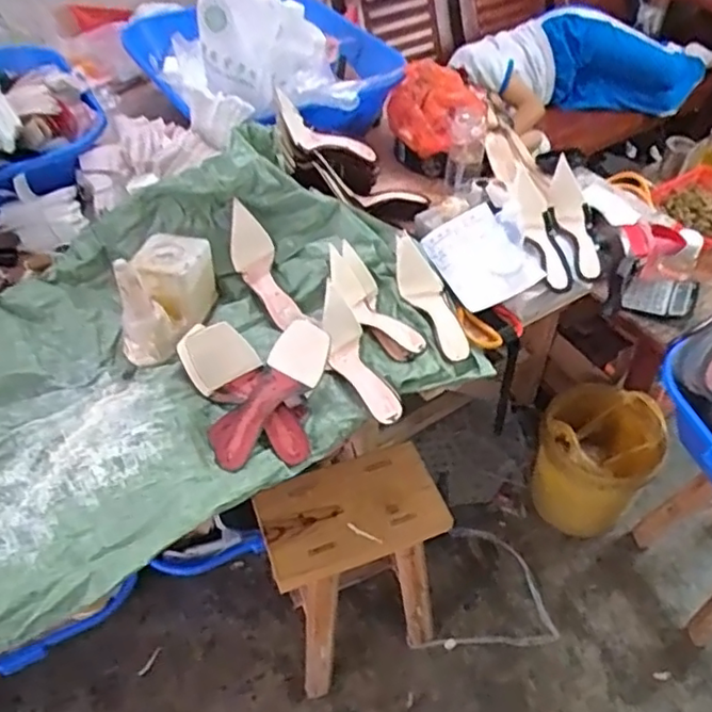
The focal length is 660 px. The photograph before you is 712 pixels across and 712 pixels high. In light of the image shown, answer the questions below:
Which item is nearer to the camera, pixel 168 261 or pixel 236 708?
pixel 168 261

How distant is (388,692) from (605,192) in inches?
44.30

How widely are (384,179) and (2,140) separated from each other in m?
0.744

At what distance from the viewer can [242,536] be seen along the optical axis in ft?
4.877

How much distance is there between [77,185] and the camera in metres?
1.230

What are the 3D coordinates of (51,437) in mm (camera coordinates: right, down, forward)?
(-441, 118, 961)

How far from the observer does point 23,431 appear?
974mm

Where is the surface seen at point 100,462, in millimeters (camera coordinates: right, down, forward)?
(-355, 147, 923)

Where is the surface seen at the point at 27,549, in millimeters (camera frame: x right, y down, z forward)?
(-419, 247, 847)

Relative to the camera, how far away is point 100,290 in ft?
3.832

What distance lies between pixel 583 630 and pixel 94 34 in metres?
1.928

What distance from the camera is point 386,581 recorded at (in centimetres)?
155.4

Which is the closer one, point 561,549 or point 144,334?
point 144,334

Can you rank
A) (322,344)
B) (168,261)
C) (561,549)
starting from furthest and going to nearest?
(561,549), (168,261), (322,344)

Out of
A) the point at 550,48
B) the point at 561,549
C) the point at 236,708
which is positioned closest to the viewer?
the point at 236,708

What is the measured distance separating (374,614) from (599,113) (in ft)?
6.382

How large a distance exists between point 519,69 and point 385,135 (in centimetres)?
95.0

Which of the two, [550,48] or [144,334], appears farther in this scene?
[550,48]

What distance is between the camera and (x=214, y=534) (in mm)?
1485

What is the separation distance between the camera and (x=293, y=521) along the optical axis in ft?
3.865

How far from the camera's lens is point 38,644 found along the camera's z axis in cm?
130.6

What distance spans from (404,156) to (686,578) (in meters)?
1.198

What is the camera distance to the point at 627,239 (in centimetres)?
116.7
